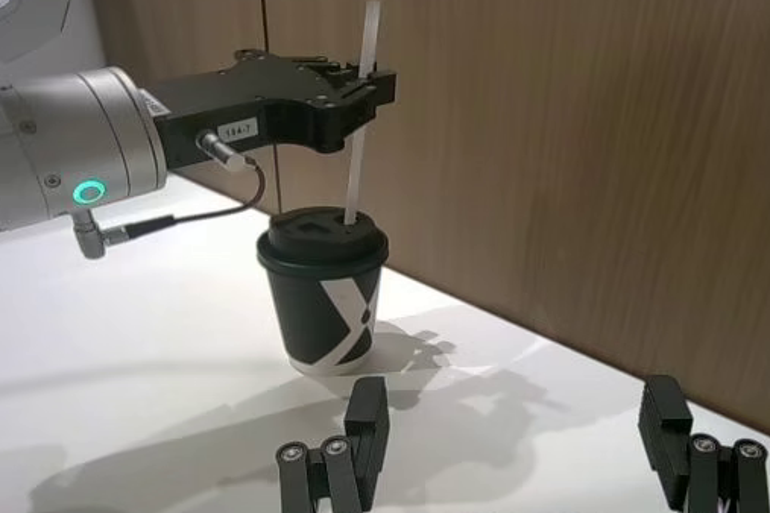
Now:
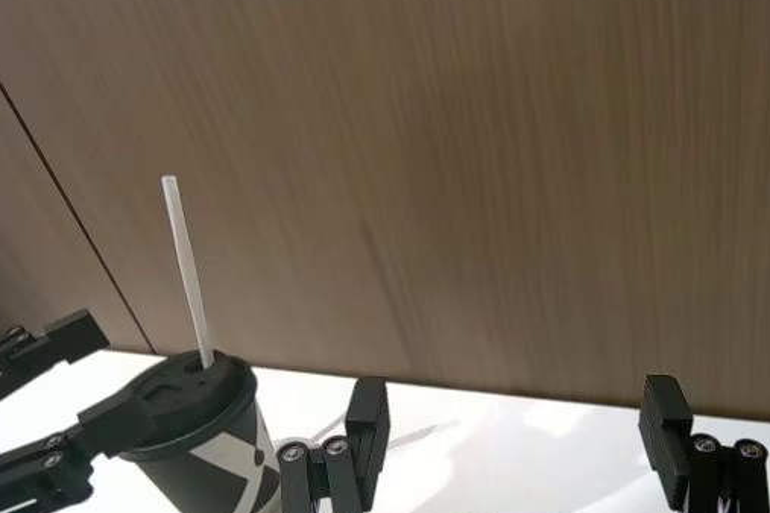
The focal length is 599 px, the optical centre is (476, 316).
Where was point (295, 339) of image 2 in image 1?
[415, 245]
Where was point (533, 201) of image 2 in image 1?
[684, 187]
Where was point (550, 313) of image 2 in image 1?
[656, 294]
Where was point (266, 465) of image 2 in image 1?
[367, 326]
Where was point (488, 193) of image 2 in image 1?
[646, 167]
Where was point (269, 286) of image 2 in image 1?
[414, 190]
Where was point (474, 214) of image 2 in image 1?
[626, 183]
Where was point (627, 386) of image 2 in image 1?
[699, 385]
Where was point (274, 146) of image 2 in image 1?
[474, 68]
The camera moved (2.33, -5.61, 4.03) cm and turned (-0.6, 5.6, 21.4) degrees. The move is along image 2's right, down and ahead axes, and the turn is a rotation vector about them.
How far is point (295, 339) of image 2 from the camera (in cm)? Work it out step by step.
Same point in image 1: (415, 245)
Lens distortion: small
Corrected for the turn = (415, 245) rotated by (0.6, -5.6, -21.4) degrees = (333, 276)
Shift in y = 276 − 339 = -63 px
Pixels from centre = 276 − 316 = -40 px
Depth = (focal length × move down − pixels from centre × move ahead) / shift = (599 × (-5.61) − (-40) × 4.03) / (-63) = (-3360.39 − (-161.2)) / (-63) = -3199.19 / (-63) = 50.8 cm
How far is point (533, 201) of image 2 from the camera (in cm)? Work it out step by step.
Same point in image 1: (684, 187)
Lens distortion: small
Corrected for the turn = (684, 187) rotated by (0.6, -5.6, -21.4) degrees = (562, 129)
Shift in y = 129 − 201 = -72 px
Pixels from centre = 129 − 316 = -187 px
Depth = (focal length × move down − pixels from centre × move ahead) / shift = (599 × (-5.61) − (-187) × 4.03) / (-72) = (-3360.39 − (-753.61)) / (-72) = -2606.78 / (-72) = 36.2 cm
